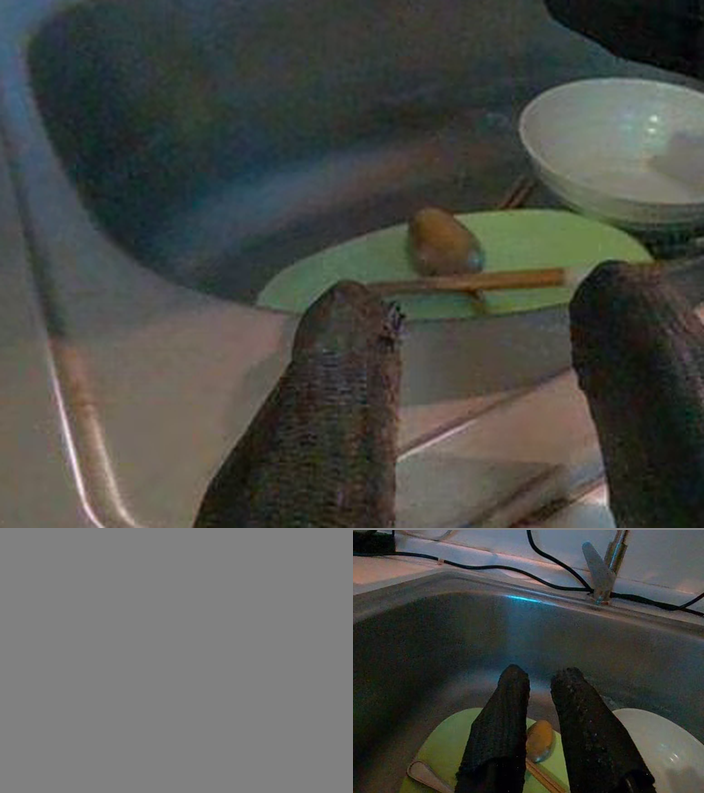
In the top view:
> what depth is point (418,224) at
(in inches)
17.8 in
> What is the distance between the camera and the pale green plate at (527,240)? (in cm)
44.4 cm
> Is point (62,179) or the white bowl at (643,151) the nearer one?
point (62,179)
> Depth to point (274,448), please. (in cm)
6.9 cm
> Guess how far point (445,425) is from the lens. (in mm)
125 mm
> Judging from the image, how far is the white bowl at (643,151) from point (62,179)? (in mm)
379 mm
